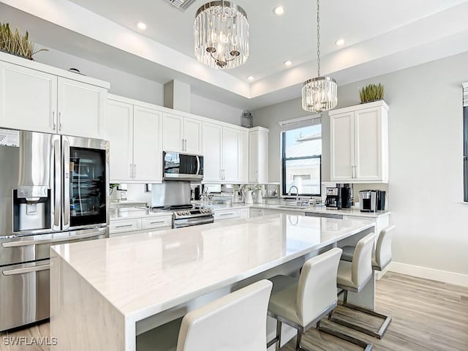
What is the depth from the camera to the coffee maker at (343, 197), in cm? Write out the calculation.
Opposite edges: (343, 183), (346, 208)
Actual size across the view ≈ 39.7 cm
Size in pixels = √((346 - 343)² + (208 - 183)²) = 25 px
Focal length ≈ 260 px
Distance = focal length · actual size / size in pixels = 260 · 39.7 / 25 = 412.9 cm
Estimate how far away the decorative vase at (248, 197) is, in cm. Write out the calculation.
Opposite edges: (247, 189), (248, 204)
Actual size across the view ≈ 29.4 cm
Size in pixels = √((248 - 247)² + (204 - 189)²) = 15 px
Distance = focal length · actual size / size in pixels = 260 · 29.4 / 15 = 509.6 cm
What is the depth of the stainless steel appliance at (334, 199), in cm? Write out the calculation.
Opposite edges: (333, 186), (333, 208)
Actual size across the view ≈ 35.0 cm
Size in pixels = 208 - 186 = 22 px
Distance = focal length · actual size / size in pixels = 260 · 35.0 / 22 = 413.6 cm
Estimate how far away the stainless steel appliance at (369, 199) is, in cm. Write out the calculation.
Opposite edges: (367, 190), (367, 212)
Actual size across the view ≈ 31.1 cm
Size in pixels = 212 - 190 = 22 px
Distance = focal length · actual size / size in pixels = 260 · 31.1 / 22 = 367.5 cm
